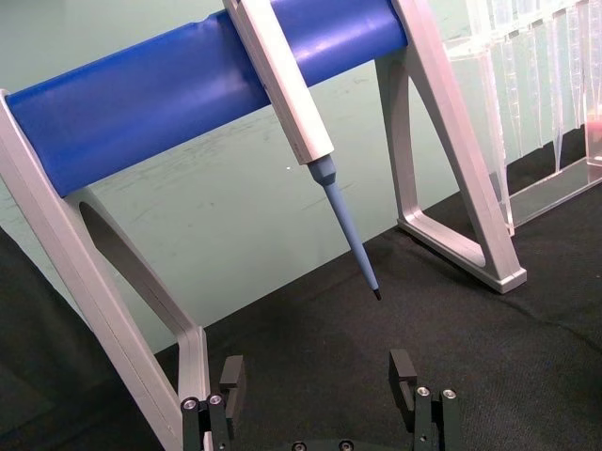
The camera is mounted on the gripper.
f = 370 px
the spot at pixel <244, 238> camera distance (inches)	27.4
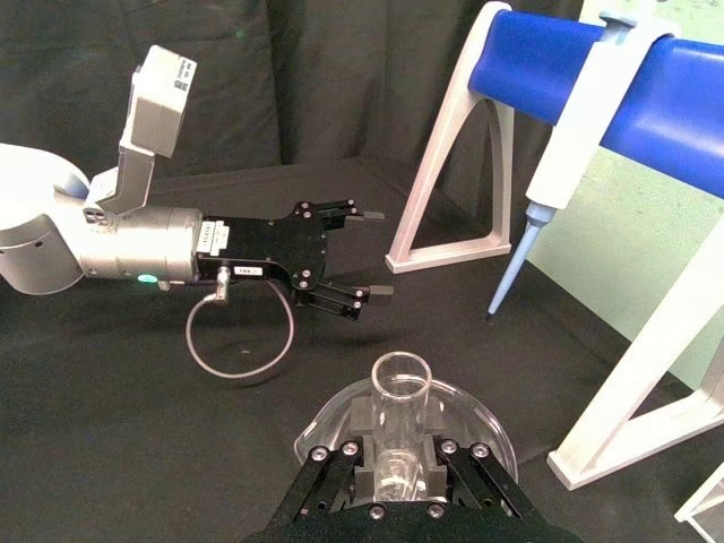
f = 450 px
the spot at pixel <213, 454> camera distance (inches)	12.6
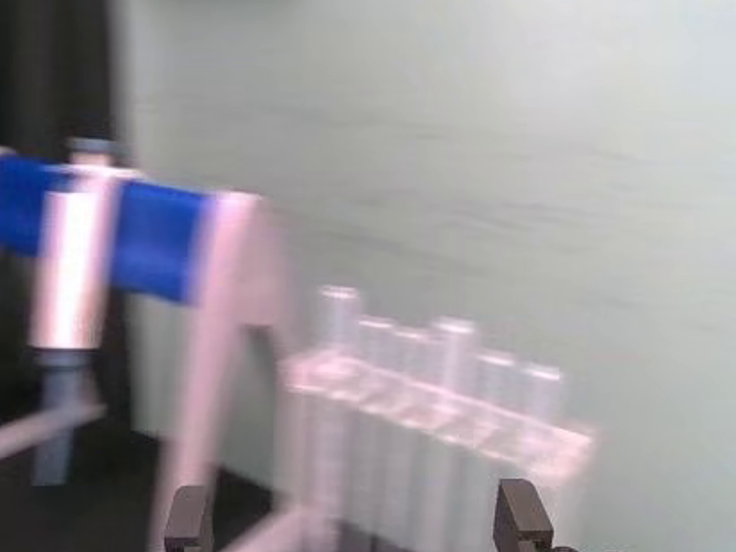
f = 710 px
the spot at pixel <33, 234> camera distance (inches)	19.7
